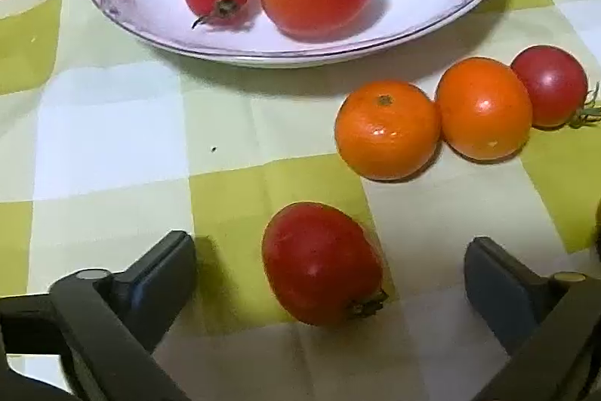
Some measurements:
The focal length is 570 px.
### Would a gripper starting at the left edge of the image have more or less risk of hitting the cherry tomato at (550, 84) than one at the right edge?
Less.

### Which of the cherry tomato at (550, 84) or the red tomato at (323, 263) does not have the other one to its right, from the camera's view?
The cherry tomato.

